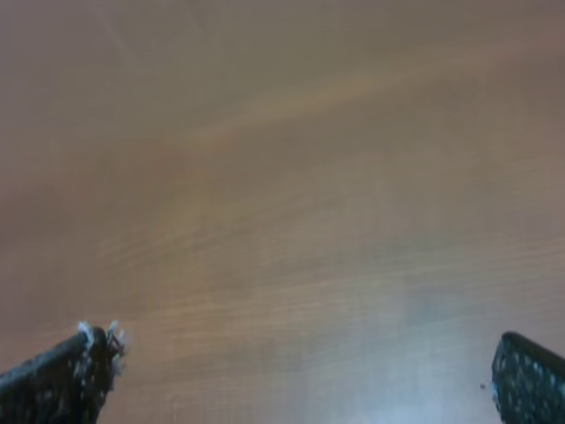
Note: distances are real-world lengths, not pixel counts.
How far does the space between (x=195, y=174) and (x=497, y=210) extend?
16.92 inches

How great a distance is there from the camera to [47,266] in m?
0.587

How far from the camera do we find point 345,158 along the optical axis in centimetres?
52.3

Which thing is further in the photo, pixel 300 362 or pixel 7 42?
pixel 7 42

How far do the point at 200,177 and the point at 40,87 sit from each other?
12.88 inches

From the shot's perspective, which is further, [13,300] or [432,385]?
[13,300]

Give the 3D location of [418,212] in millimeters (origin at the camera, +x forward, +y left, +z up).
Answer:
(427, -156, -1)

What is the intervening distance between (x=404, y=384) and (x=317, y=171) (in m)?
0.294

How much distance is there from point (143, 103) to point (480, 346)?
63.6cm

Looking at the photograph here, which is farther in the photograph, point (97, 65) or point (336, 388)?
point (97, 65)

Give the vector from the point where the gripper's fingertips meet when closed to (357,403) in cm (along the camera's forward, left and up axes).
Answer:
(23.2, -5.8, -13.2)

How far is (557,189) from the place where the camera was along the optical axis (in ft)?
1.265

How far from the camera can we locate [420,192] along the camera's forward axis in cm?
44.4

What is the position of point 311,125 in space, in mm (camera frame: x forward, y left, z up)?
(595, -46, 135)

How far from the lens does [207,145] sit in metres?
0.652

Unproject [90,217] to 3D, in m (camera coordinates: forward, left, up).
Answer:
(0.630, 0.306, -0.008)

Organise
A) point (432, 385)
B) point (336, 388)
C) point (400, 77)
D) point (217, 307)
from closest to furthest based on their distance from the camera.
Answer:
point (432, 385), point (336, 388), point (217, 307), point (400, 77)

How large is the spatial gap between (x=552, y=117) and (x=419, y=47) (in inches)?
9.67

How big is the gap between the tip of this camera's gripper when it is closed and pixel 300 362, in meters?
0.293

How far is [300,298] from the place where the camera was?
410mm

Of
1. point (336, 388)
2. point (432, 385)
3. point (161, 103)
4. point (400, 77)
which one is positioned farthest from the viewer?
point (161, 103)

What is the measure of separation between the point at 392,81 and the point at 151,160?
0.428 m

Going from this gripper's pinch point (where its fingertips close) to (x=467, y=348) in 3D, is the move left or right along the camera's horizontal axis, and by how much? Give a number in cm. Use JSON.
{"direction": "right", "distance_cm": 15.5}

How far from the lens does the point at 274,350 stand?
383 mm

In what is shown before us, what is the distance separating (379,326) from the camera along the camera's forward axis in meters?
0.361

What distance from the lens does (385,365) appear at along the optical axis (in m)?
0.338

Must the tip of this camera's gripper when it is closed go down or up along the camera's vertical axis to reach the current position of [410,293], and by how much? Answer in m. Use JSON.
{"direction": "down", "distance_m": 0.047}
